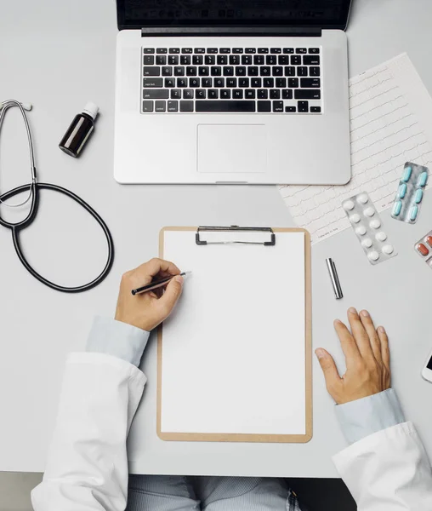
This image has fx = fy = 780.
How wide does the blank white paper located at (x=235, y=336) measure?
205 mm
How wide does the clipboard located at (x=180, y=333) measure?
221 mm
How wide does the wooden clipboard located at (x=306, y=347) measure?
224 mm
